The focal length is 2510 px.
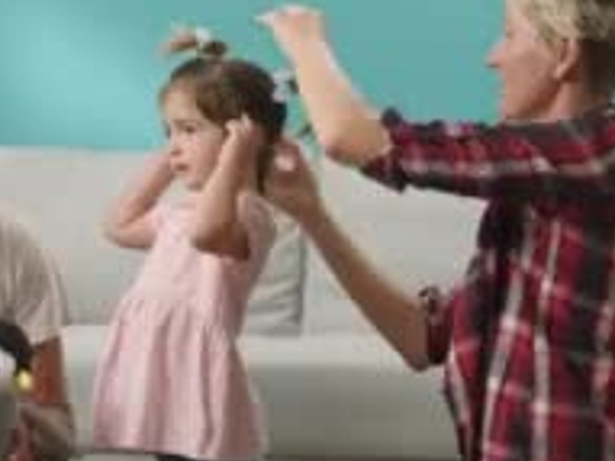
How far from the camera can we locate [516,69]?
3094 millimetres

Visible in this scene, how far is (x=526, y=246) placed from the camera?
3.09 meters

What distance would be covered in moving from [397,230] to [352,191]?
128 millimetres

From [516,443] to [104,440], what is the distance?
64cm

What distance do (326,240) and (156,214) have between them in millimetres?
623

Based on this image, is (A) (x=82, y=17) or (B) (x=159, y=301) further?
(A) (x=82, y=17)

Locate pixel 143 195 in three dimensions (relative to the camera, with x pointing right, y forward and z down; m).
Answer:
(-0.24, 3.70, -0.05)

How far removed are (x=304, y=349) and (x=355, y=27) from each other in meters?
1.24

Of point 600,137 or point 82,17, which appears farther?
point 82,17

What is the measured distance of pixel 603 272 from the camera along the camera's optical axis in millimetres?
3059

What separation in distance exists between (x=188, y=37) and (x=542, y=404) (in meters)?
0.65

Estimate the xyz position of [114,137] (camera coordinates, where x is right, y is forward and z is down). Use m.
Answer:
(-0.44, 5.67, -0.21)

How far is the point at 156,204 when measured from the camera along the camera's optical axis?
403 cm

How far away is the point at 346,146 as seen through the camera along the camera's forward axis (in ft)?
9.42

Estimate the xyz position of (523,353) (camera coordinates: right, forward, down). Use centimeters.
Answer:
(26, 309, 15)

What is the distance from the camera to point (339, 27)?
18.2ft

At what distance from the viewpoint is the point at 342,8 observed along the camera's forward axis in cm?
554

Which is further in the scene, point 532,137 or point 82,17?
point 82,17

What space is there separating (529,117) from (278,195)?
0.33m

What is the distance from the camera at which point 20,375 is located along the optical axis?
2922mm

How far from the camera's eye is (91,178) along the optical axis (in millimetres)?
5100
